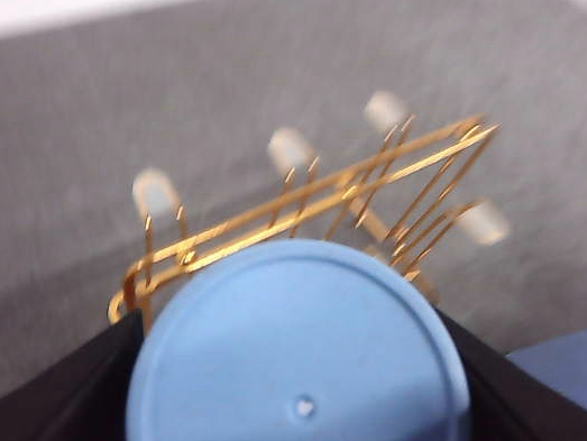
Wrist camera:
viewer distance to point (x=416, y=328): 94mm
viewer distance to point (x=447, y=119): 568mm
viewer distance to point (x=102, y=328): 374mm
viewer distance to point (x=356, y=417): 89mm
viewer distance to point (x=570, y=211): 526mm
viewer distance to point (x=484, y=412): 96mm
